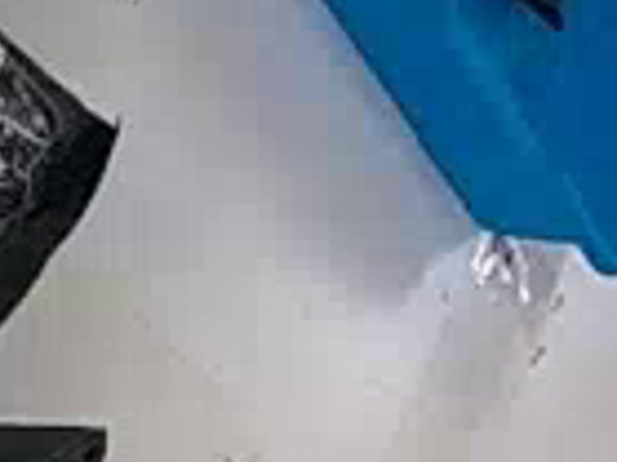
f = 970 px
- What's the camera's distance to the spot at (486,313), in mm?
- 470 mm
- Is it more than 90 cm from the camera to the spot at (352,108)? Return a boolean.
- false
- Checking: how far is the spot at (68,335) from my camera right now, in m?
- 0.313 m
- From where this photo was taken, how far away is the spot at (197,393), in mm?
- 345 mm
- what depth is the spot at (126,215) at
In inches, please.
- 13.1 in
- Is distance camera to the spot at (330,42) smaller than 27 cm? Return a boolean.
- false
